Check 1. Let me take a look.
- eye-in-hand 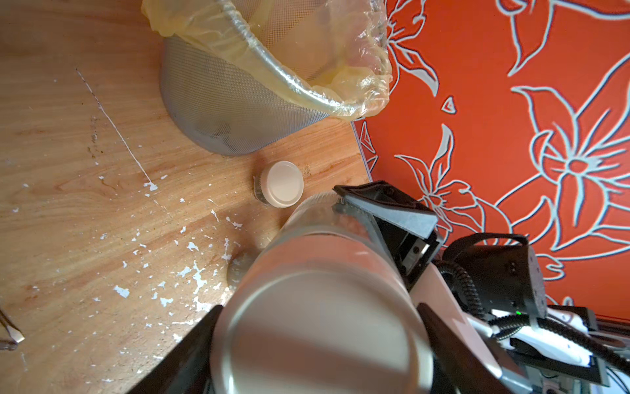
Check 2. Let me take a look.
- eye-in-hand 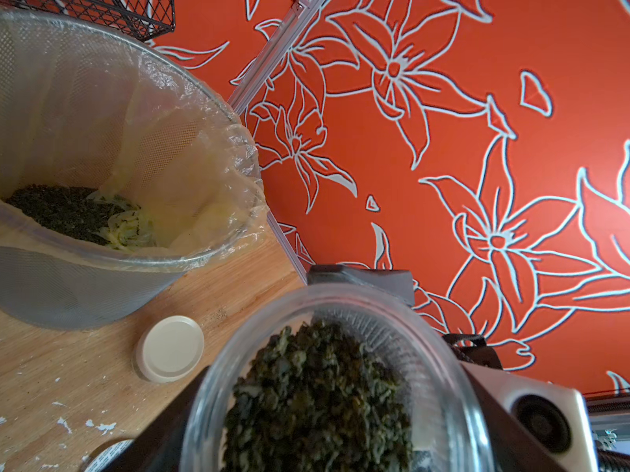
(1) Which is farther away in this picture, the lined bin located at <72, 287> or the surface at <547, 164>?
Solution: surface at <547, 164>
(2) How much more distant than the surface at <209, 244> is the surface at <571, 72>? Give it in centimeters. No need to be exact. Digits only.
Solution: 13
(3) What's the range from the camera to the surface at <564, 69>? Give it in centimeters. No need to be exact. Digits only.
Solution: 41
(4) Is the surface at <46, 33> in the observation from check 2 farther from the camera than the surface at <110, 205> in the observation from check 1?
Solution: no
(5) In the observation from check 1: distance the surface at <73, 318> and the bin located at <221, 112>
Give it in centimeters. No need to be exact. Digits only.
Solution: 30
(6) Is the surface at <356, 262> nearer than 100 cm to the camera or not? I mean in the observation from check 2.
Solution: yes
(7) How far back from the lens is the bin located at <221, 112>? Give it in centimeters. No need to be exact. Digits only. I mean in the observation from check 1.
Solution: 28
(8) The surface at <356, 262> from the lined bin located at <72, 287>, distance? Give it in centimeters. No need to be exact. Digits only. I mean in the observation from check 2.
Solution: 57
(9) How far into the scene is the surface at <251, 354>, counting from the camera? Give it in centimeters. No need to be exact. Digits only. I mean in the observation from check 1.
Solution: 8
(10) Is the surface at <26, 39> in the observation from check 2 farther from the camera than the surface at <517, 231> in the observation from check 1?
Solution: no
